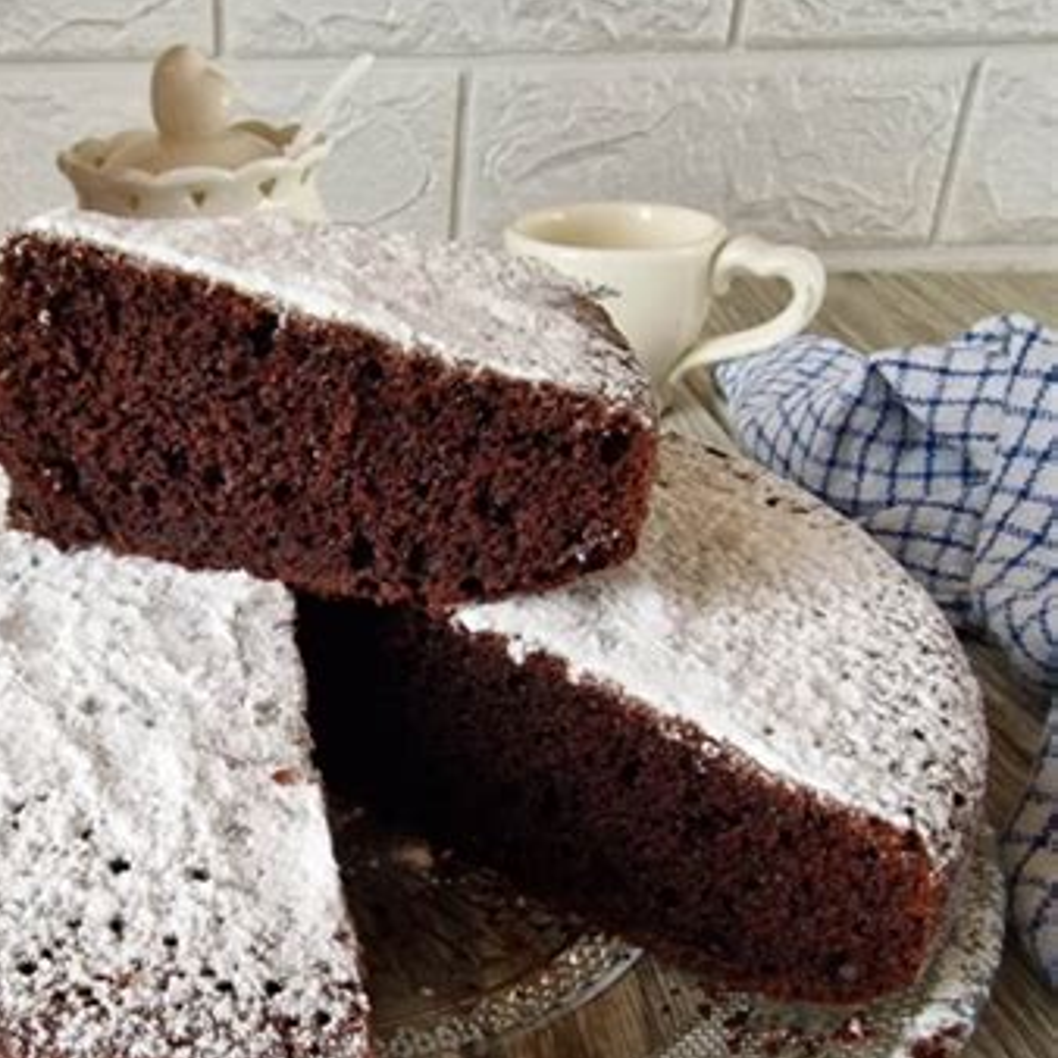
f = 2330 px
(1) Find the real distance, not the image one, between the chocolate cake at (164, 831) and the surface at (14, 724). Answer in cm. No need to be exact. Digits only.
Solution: 4
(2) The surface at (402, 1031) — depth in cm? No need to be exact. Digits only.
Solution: 41
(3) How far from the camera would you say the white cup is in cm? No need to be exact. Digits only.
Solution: 59
